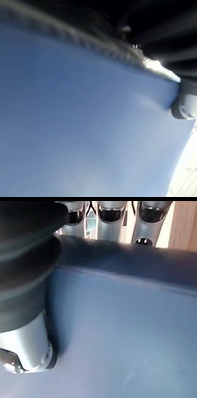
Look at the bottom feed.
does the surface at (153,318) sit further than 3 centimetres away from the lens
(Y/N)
Y.
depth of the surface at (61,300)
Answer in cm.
8.1 centimetres.
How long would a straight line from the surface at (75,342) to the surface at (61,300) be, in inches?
0.8 inches.
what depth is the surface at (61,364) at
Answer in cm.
9.9 centimetres.
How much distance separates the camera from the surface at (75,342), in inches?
3.5 inches.
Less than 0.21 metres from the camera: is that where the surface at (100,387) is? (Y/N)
Y.
